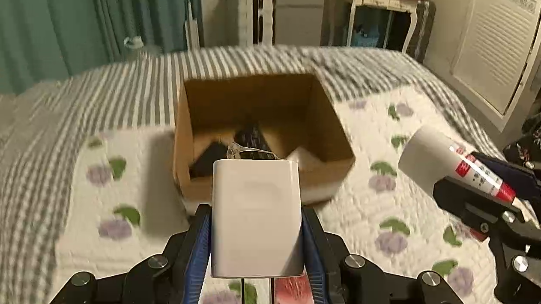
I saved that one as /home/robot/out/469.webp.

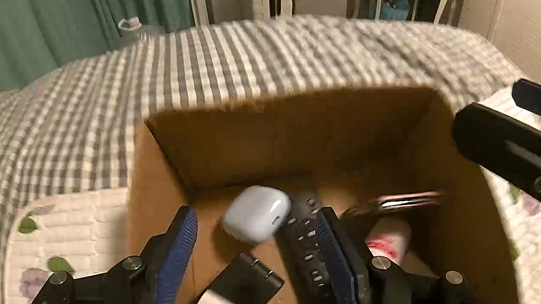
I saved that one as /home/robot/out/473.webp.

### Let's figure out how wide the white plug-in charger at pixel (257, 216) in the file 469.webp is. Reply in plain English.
I'd say 3.8 cm.

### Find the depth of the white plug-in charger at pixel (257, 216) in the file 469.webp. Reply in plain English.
I'd say 10.6 cm.

